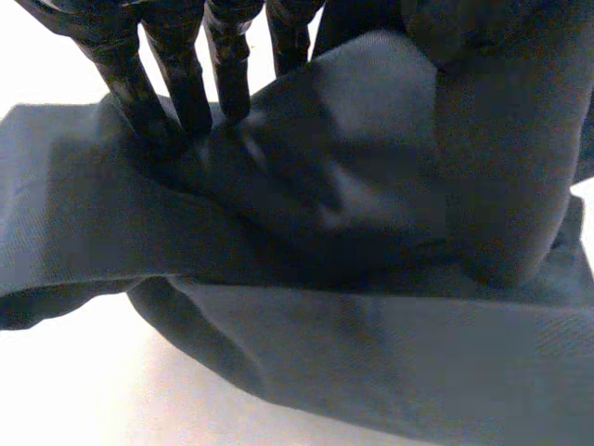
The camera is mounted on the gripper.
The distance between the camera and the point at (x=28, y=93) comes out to 533 mm.
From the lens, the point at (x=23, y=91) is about 530 mm away.
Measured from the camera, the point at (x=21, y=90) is 529 mm away.
